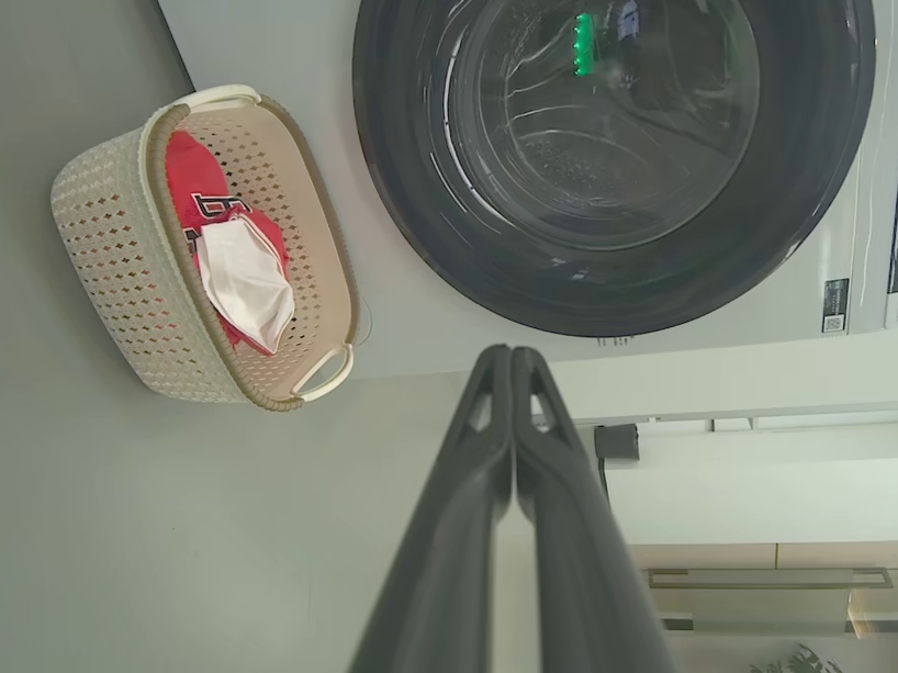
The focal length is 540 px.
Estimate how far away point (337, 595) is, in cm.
75.5
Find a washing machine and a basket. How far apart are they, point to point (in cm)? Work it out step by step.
Washing machine: pixel (636, 87), depth ≈ 52.4 cm
Basket: pixel (113, 210), depth ≈ 38.9 cm
Offset across the image ≈ 44.1 cm
Depth offset = 52.4 − 38.9 = 13.5 cm
Total distance = √(offset across the image² + depth offset²) = √(44.1² + 13.5²) = 46.1 cm
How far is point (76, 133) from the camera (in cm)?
45.8
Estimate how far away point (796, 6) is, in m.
0.440
